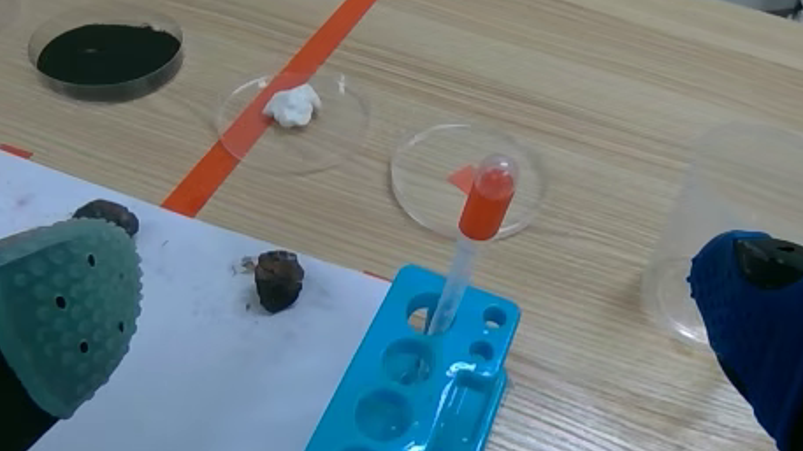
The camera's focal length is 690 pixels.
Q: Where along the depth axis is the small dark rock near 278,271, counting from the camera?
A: The camera is 32.6 centimeters from the small dark rock near 278,271.
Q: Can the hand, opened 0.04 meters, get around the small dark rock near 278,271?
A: yep
